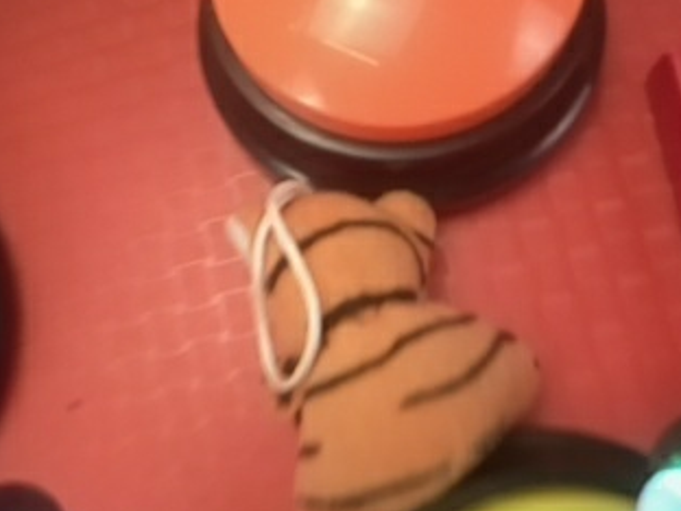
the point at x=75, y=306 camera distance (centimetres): 16
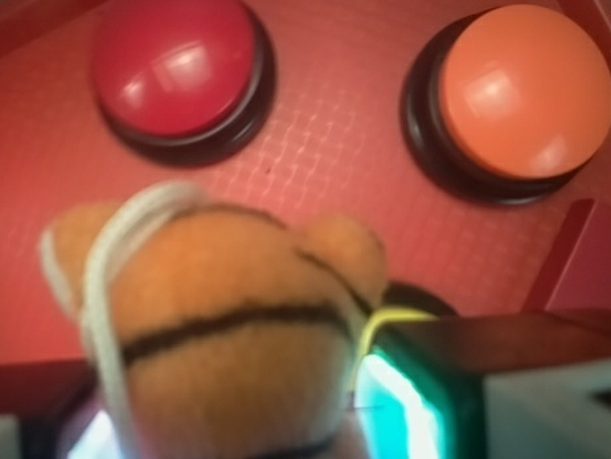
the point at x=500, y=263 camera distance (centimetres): 21
